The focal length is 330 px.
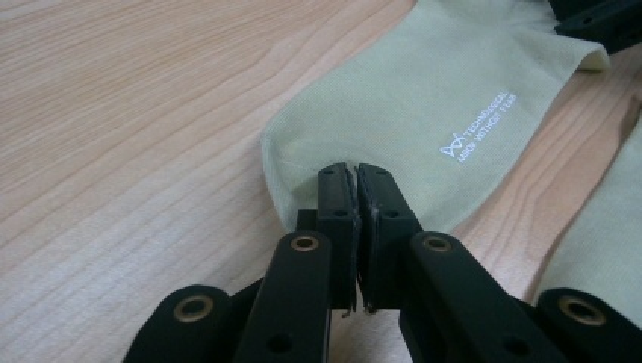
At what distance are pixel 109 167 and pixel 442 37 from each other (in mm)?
147

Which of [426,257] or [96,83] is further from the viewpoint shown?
[96,83]

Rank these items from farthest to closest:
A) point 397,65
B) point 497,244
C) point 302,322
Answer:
point 397,65
point 497,244
point 302,322

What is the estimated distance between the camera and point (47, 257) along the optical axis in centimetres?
9.9

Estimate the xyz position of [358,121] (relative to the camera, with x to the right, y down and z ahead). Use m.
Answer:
(0.013, -0.021, 0.116)

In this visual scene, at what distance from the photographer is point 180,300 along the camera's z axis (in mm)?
61

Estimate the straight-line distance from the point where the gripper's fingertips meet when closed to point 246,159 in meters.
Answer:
0.040

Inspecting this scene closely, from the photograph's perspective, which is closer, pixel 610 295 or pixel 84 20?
pixel 610 295

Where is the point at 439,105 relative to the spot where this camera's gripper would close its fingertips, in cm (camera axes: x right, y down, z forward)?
(3.6, -3.7, 1.2)

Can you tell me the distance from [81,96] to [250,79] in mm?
65

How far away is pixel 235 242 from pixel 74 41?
113 mm

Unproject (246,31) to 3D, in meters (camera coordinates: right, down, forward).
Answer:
(-0.034, -0.068, 0.147)

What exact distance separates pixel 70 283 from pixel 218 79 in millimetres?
88

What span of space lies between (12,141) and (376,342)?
5.53 inches

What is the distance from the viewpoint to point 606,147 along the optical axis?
137 mm

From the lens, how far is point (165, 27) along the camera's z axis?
144 millimetres

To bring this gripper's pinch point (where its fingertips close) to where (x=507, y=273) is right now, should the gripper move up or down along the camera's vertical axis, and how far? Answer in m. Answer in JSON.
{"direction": "down", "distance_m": 0.023}

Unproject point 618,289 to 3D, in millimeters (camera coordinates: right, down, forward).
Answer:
(86, 31, 94)

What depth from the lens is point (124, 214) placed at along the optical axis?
107mm

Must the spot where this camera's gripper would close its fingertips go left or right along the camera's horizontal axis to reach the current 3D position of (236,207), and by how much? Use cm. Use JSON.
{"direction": "left", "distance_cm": 3.8}

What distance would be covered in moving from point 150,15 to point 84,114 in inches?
2.22

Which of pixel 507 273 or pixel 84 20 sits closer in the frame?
pixel 507 273

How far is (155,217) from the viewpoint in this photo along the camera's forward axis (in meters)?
0.108

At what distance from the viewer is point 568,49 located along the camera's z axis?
0.440ft

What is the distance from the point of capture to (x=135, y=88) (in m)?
0.129

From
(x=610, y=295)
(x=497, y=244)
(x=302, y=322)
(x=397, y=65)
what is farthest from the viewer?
(x=397, y=65)

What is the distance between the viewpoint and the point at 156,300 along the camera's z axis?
97mm
